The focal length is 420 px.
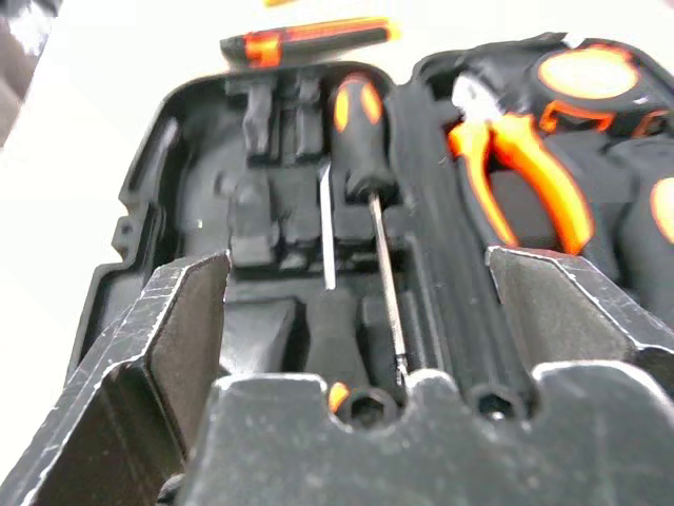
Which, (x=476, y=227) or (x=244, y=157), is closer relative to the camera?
(x=476, y=227)

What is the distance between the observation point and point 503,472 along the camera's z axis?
3.9cm

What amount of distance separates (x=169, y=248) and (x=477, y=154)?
15.7cm

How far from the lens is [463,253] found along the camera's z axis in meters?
0.167

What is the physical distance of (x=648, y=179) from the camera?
0.184 m

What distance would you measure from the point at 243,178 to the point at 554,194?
14.8cm

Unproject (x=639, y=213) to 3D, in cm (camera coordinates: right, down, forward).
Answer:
(13.0, -1.4, 17.3)

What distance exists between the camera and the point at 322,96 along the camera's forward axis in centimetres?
25.7

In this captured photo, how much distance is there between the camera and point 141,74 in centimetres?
31.4

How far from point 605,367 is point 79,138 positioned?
0.310 meters

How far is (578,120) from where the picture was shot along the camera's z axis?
0.698ft

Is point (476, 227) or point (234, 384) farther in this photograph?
point (476, 227)

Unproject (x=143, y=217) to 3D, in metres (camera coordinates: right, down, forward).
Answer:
(-0.086, -0.014, 0.190)

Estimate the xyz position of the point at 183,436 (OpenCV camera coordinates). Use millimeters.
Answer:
(-24, 30, 66)

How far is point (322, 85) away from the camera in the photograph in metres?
0.257

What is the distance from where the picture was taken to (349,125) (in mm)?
223

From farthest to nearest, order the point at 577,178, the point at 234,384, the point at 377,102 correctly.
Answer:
the point at 377,102, the point at 577,178, the point at 234,384

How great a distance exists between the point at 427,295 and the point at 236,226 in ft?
0.299

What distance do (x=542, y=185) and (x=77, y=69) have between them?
1.131ft

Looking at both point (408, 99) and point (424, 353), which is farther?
point (408, 99)

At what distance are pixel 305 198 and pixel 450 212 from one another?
69 millimetres

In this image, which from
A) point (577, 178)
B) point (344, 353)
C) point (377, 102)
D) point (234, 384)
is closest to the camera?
point (234, 384)

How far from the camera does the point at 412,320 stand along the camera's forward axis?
16.2 centimetres
